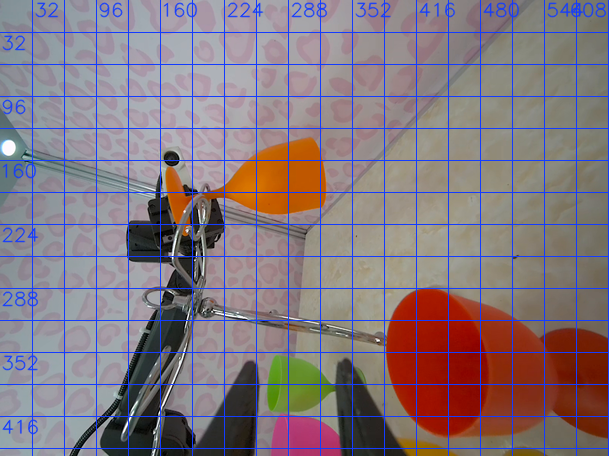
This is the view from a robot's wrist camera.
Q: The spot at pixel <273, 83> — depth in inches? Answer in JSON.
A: {"answer_in": 20.6}
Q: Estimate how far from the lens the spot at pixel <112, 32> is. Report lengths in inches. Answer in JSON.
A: {"answer_in": 18.6}
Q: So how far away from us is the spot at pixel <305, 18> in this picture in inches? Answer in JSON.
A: {"answer_in": 16.7}
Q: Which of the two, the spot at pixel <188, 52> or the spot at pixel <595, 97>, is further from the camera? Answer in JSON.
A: {"answer": "spot at pixel <188, 52>"}
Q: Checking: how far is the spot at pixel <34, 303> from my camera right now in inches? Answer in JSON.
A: {"answer_in": 26.6}
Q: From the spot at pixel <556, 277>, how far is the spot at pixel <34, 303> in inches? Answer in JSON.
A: {"answer_in": 42.8}
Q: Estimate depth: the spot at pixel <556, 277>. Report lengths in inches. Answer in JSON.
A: {"answer_in": 10.1}
